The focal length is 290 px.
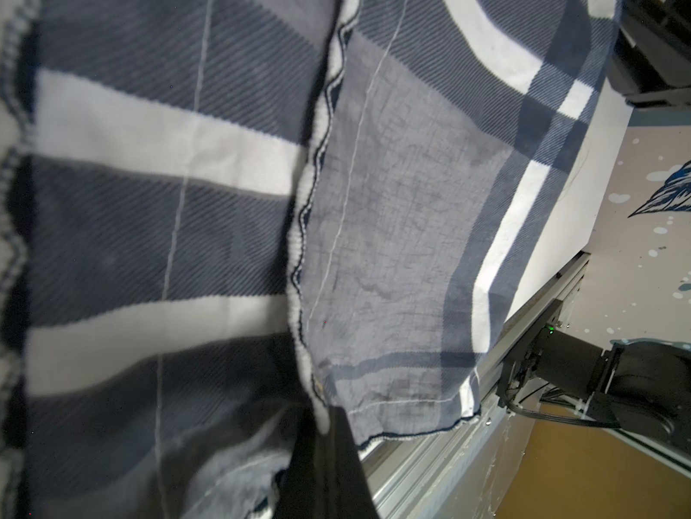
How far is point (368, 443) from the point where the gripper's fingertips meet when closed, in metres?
0.06

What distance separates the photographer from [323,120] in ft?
0.26

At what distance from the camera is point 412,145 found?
4.15 inches

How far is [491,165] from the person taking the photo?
14.5 centimetres

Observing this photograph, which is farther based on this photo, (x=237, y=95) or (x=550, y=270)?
(x=550, y=270)

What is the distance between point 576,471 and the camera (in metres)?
0.74

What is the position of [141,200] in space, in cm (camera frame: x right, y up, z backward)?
(-4.3, 1.2, -5.8)

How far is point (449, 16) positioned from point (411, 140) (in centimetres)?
3.5

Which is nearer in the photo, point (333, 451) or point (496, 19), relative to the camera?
point (333, 451)

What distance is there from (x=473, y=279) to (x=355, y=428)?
9.8cm

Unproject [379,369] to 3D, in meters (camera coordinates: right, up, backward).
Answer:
(0.015, -0.049, -0.140)

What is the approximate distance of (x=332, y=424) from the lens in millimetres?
83

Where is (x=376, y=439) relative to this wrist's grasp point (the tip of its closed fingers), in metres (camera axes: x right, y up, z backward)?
(0.021, -0.033, -0.048)

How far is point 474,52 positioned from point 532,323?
367 mm

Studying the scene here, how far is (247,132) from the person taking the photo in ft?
0.22

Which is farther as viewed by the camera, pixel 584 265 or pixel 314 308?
pixel 584 265

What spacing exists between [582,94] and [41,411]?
9.81 inches

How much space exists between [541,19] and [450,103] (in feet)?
0.18

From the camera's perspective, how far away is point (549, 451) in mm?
777

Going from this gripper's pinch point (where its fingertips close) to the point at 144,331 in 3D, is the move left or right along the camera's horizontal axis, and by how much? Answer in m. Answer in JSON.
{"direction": "left", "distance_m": 0.044}

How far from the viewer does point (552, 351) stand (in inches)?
14.95

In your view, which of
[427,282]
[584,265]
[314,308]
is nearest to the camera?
[314,308]

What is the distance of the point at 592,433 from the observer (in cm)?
70.4

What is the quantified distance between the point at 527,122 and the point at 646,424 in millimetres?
335

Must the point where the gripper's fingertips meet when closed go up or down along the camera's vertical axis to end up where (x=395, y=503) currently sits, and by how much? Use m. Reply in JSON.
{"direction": "down", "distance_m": 0.117}

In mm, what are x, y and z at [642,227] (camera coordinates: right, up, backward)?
(526, 53, -552)

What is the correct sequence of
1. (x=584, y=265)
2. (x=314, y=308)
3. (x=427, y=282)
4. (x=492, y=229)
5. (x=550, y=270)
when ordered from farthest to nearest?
(x=584, y=265) > (x=550, y=270) > (x=492, y=229) > (x=427, y=282) > (x=314, y=308)
